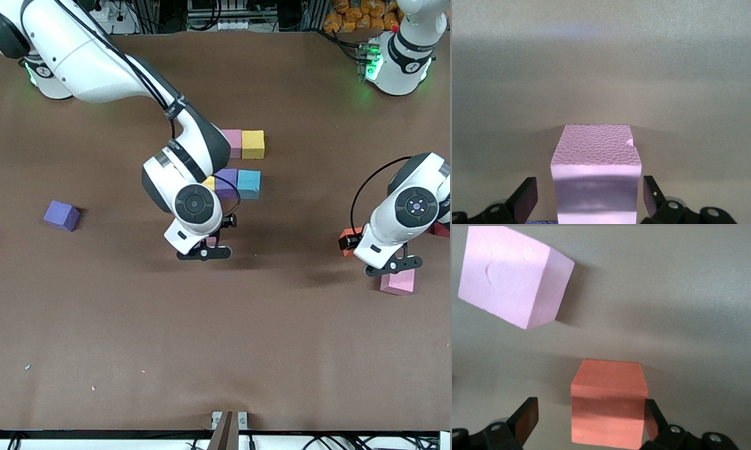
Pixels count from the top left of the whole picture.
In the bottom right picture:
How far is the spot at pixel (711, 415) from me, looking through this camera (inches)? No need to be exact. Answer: 8 in
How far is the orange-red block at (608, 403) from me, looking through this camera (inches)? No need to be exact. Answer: 6 in
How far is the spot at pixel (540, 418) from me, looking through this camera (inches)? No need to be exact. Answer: 9 in
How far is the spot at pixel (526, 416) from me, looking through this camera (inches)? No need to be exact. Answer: 5 in
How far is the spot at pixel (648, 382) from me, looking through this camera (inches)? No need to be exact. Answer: 8 in
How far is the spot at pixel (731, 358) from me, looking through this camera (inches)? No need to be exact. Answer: 7 in
